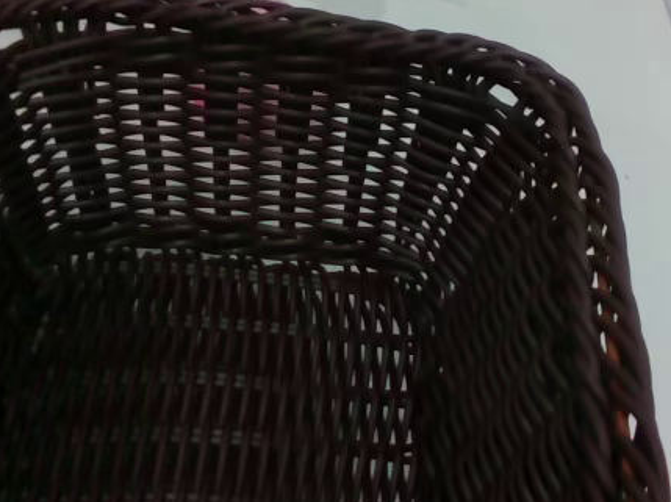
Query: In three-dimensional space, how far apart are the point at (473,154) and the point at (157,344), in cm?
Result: Roughly 13.9 centimeters.
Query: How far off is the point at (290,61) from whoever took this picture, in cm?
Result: It's roughly 33.5 centimeters from the lens.
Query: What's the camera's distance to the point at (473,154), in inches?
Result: Somewhere near 14.2 inches.
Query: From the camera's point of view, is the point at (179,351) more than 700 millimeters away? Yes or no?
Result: No
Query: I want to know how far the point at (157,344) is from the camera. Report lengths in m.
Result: 0.355 meters from the camera.
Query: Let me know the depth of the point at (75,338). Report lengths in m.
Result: Looks like 0.348 meters.
